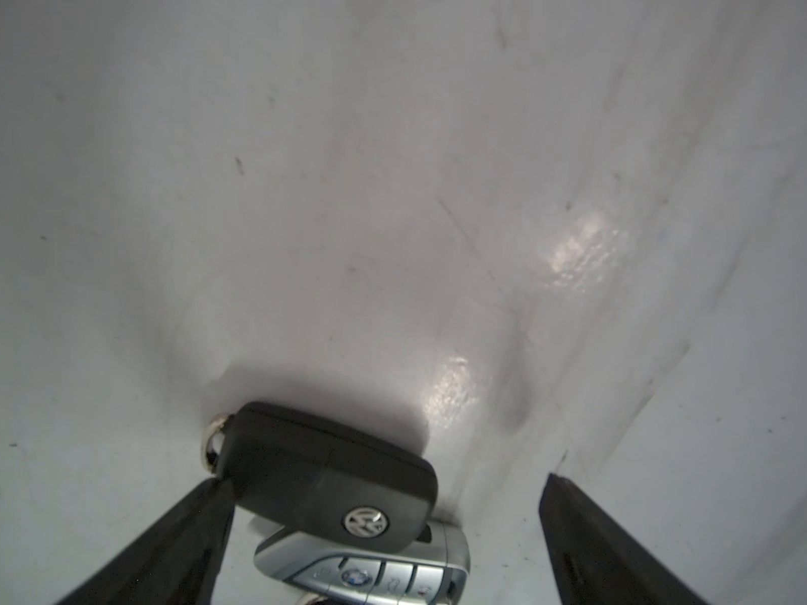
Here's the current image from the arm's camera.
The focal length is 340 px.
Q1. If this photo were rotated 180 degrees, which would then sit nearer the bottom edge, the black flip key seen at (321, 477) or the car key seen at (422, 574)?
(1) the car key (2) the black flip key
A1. (2) the black flip key

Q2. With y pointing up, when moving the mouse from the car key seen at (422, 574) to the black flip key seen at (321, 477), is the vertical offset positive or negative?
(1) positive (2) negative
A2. (1) positive

